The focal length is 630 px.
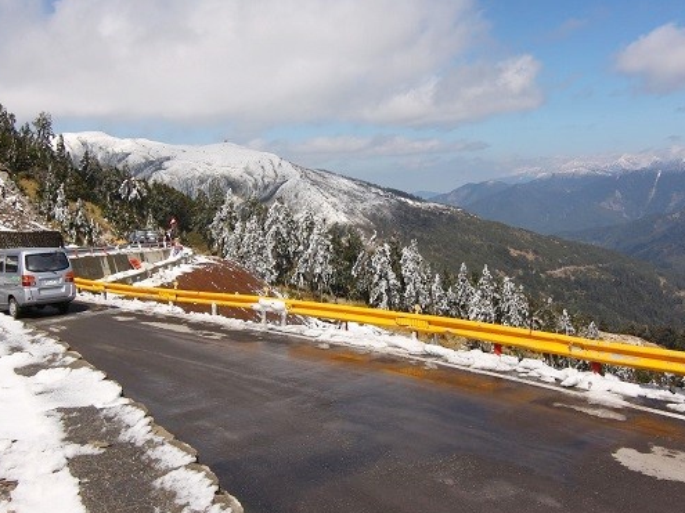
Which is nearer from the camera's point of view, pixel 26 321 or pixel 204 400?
pixel 204 400

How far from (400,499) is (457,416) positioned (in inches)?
109

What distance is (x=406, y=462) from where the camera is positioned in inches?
258

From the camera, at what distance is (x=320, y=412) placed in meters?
8.51

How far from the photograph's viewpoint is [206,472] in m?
6.00

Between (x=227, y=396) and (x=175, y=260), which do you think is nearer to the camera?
(x=227, y=396)

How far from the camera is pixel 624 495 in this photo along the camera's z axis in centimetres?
569

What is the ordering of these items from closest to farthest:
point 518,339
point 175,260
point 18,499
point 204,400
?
point 18,499 < point 204,400 < point 518,339 < point 175,260

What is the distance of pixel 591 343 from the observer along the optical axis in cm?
1049

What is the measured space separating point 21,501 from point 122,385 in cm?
477

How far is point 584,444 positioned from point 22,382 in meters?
8.15

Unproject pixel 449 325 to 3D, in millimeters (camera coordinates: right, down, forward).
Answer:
(2266, 1479, 13542)

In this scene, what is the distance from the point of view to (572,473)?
6205 mm

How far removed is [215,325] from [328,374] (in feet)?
24.1

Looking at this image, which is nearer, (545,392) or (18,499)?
(18,499)

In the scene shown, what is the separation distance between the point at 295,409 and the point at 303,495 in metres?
2.86

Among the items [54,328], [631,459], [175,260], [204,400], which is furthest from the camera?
[175,260]

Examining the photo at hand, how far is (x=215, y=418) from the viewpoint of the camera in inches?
328

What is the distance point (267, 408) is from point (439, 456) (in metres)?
2.90

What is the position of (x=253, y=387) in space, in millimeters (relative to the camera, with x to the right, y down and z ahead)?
(-1402, 2079, 9938)

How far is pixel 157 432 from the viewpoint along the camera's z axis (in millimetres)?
7280

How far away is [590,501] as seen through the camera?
557cm

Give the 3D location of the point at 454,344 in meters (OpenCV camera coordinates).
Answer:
(12.82, 10.18, 72.89)
